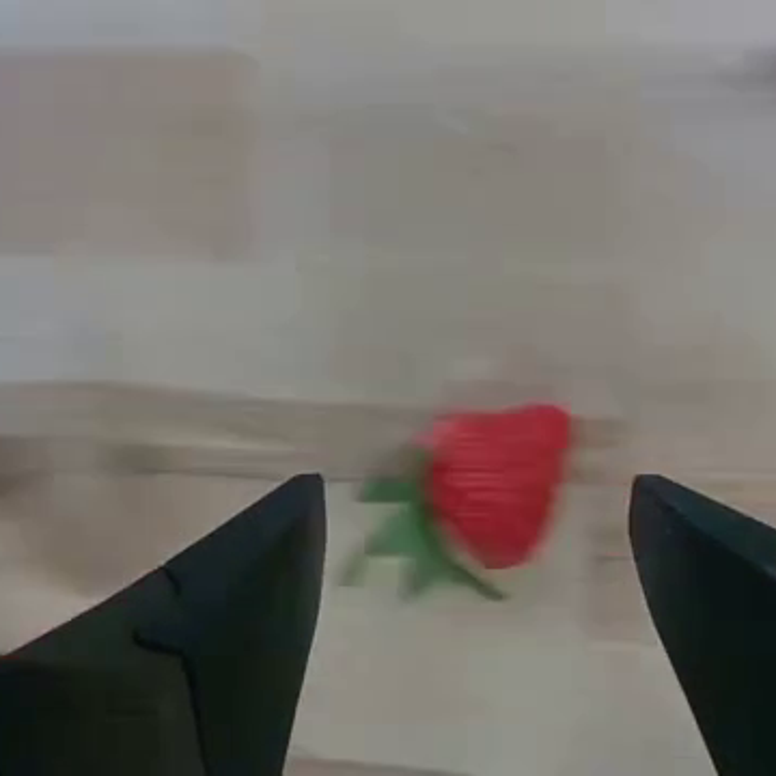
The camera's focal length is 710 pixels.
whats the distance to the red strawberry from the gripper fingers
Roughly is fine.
0.03 metres
